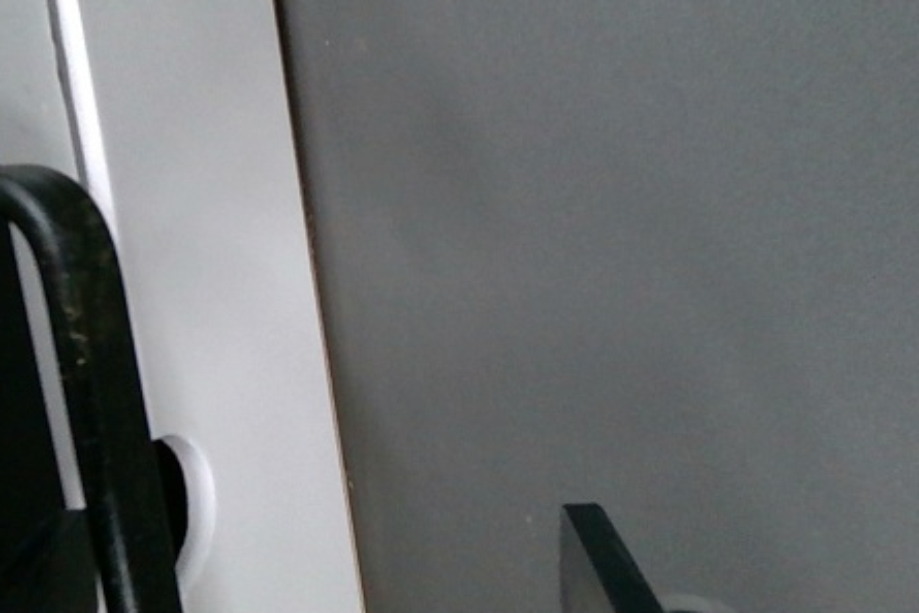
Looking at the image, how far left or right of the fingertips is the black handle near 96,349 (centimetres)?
With respect to the gripper tips, the lateral displacement of the black handle near 96,349 is 3.6 cm left.
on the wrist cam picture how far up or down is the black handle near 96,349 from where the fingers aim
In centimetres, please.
In gripper coordinates, the vertical delta from the gripper's pointing axis to the black handle near 96,349 is 5.0 cm up.
